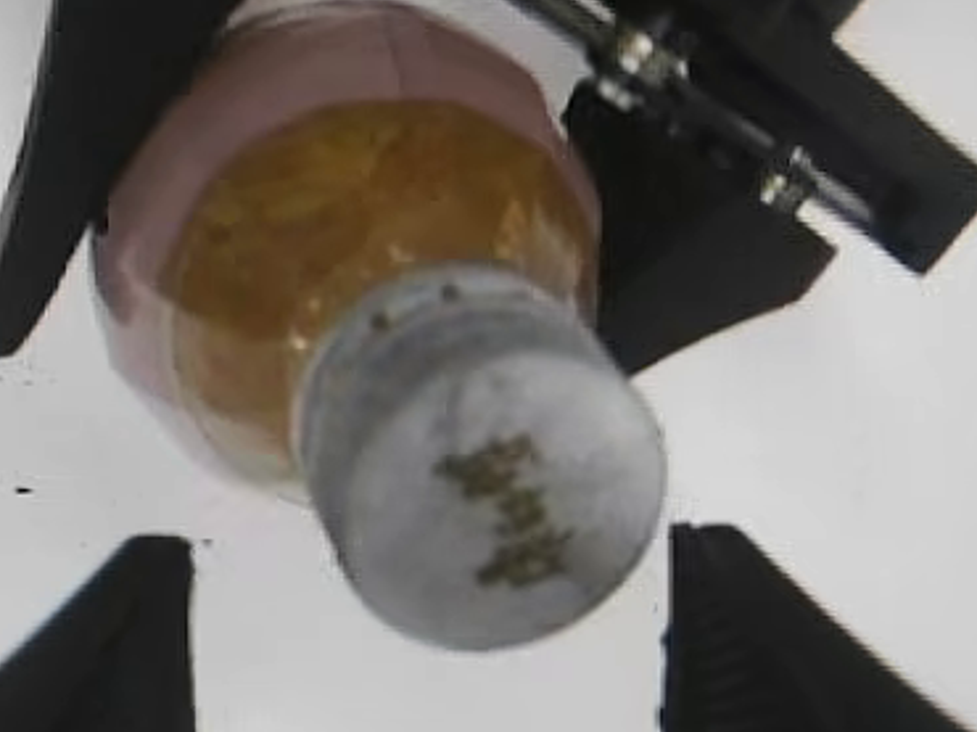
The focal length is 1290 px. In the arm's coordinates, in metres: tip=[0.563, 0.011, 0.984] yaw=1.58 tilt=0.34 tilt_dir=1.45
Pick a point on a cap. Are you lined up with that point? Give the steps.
Cap: pixel (487, 474)
Where the gripper would land: (122, 80)
Offset right in the picture ≈ -0.002 m
Offset up in the picture ≈ 0.025 m (measured in the arm's xy plane; from this camera angle, the point appears below the landing spot)
Picture right, in the arm's axes = (cos(yaw), sin(yaw)) = (cos(1.58), sin(1.58)) = (-0.009, 1.000)
Picture up, in the arm's axes = (-sin(yaw), cos(yaw)) = (-1.000, -0.009)
Move = offset right × picture right + offset up × picture up = -0.002 × (-0.009, 1.000) + 0.025 × (-1.000, -0.009) = (-0.025, -0.002) m
New position = tip + move = (0.563, 0.011) + (-0.025, -0.002) = (0.538, 0.009) m
Distance to move = √((-0.025)² + (-0.002)²) = 0.025 m
Lined up (within 0.02 m)? 0.025 ≥ 0.02, so no
